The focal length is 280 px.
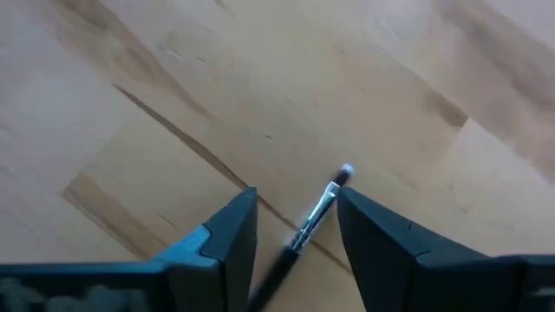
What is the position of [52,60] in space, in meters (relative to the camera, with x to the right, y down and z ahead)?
(-0.092, -0.038, 0.115)

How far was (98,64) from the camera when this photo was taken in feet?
0.382

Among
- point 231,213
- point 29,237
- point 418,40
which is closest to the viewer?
point 231,213

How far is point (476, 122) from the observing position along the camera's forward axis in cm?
12.0

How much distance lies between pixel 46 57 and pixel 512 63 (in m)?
0.202

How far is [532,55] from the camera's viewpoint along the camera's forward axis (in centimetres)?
12.7

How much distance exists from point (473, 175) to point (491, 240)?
0.026 metres

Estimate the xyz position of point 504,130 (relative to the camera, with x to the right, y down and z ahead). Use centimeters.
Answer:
(9.8, -1.0, 12.0)

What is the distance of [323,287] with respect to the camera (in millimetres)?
106

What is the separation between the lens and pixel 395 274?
67 millimetres

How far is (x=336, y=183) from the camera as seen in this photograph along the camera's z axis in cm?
11.3

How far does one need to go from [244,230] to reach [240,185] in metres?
0.037

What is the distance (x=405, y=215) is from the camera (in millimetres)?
112

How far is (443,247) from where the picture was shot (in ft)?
0.208

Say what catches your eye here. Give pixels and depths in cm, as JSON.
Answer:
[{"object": "slim brush", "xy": [314, 219], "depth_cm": 11.1}]

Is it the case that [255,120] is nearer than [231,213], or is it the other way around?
[231,213]

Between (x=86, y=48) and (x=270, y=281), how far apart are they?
0.121 metres

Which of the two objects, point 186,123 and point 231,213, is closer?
point 231,213
